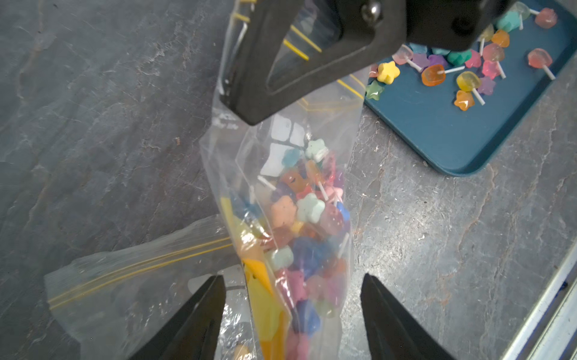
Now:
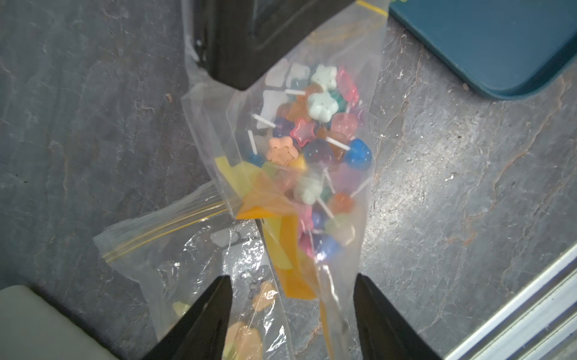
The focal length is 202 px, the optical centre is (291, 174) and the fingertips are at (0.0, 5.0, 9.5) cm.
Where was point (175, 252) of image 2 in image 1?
[152, 294]
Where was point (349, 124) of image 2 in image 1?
[335, 181]
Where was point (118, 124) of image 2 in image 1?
[118, 157]
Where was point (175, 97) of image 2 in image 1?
[184, 141]
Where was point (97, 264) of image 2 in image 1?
[31, 314]
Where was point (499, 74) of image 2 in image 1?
[448, 158]
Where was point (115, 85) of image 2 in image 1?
[128, 123]
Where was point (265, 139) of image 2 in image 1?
[265, 192]
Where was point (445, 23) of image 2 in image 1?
[406, 118]
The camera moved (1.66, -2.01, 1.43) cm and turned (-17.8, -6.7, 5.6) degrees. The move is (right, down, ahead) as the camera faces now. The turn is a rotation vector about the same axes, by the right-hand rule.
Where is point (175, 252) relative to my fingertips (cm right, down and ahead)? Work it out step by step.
In image 1: (152, 294)
Lens distortion: small, but non-square pixels can throw off triangulation
Estimated depth ≈ 22.1 cm
Right of the camera ≈ -12.7 cm
Down from the camera ≈ 8.0 cm
From the fingertips = (right, down, depth) − fingertips = (-12.7, 8.0, 22.1) − (0.0, 5.0, 9.5) = (-12.7, 3.0, 12.6) cm
Is that point where the fingertips would close? no
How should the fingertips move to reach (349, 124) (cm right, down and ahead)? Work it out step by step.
In image 1: (335, 181)
Lens distortion: small, but non-square pixels can throw off triangulation
Estimated depth ≈ 18.4 cm
Right of the camera ≈ 5.3 cm
Down from the camera ≈ -4.2 cm
From the fingertips = (right, down, depth) − fingertips = (5.3, -4.2, 18.4) − (0.0, 5.0, 9.5) = (5.3, -9.2, 8.9) cm
Is that point where the fingertips would close? no
